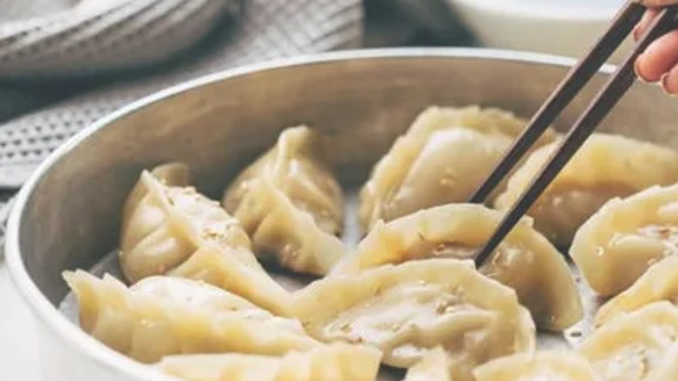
For the log: distance between the point at (410, 264) and the pan-fried dumpling near (178, 319)?

Around 8.8 centimeters

Distance, the point at (616, 169) to the point at (355, 62)?

Around 11.5 centimeters

How far away from the viewer does the pan-fried dumpling near (178, 319) sit?

Around 71.3 centimeters

Estimate depth: the point at (394, 179).

Around 81.4 centimeters

Tell me the distance between the camera and the point at (410, 264).

Around 74.8 centimeters

